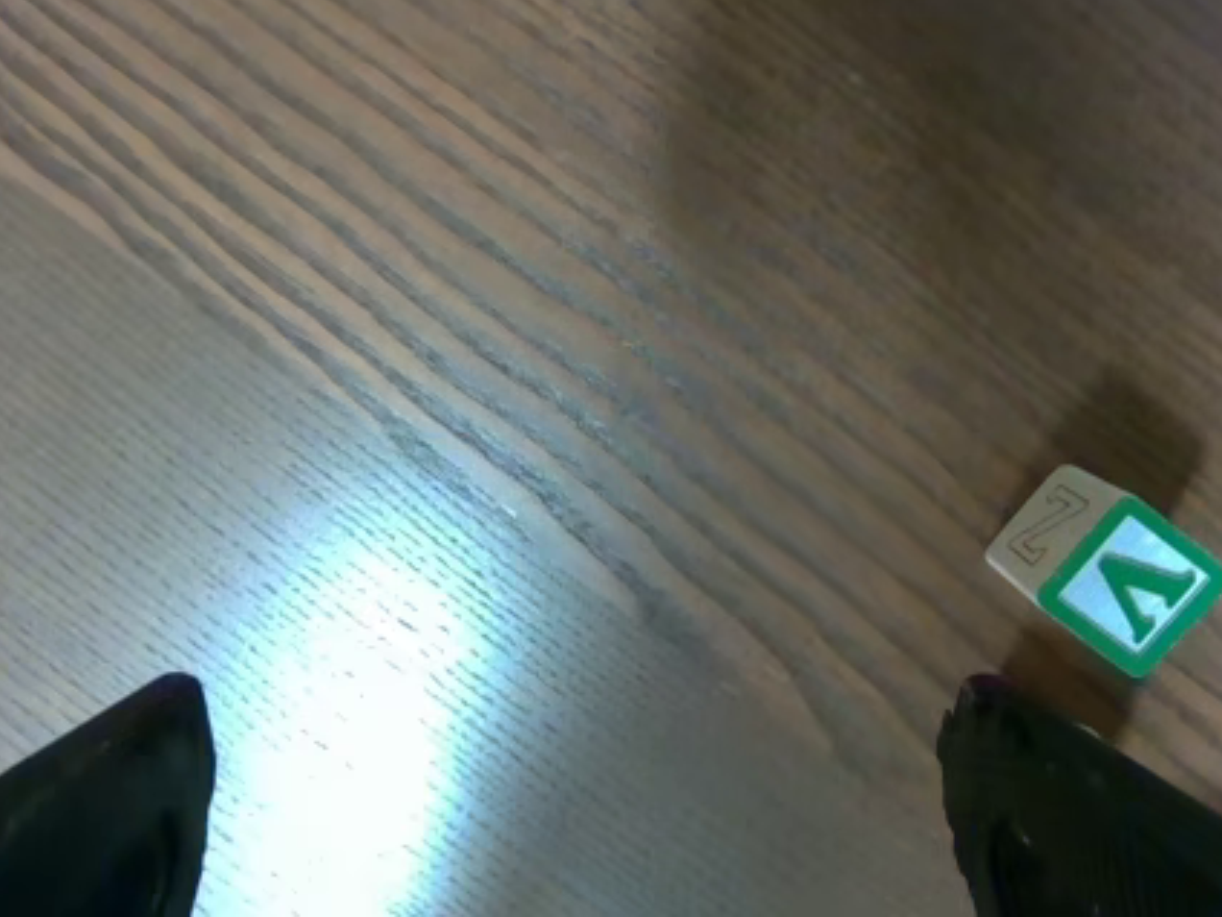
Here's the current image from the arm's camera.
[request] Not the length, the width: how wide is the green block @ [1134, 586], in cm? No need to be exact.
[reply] The green block @ [1134, 586] has a width of 3 cm.
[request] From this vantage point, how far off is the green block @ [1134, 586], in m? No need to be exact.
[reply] The green block @ [1134, 586] lies at roughly 0.20 m from the camera.
